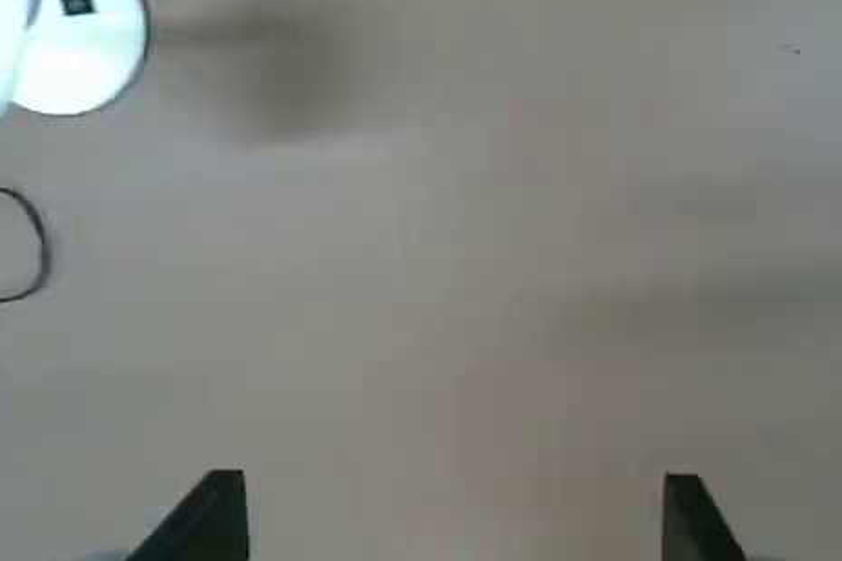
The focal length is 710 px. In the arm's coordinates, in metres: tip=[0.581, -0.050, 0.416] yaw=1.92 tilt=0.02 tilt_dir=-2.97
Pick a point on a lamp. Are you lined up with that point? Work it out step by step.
Lamp: at (20, 15)
Spot straight below the gripper: (493, 261)
Offset right in the image ≈ -0.186 m
Offset up in the image ≈ 0.135 m
Image right, in the arm's axes = (cos(yaw), sin(yaw)) = (cos(1.92), sin(1.92)) = (-0.342, 0.940)
Image up, in the arm's axes = (-sin(yaw), cos(yaw)) = (-0.940, -0.342)
Move = offset right * image right + offset up * image up = -0.186 * (-0.342, 0.940) + 0.135 * (-0.940, -0.342) = (-0.063, -0.221) m
Target = tip + move = (0.581, -0.050) + (-0.063, -0.221) = (0.518, -0.271) m
Distance to move = sqrt((-0.063)^2 + (-0.221)^2) = 0.230 m
Lined up (within 0.02 m)? 0.230 >= 0.02, so no
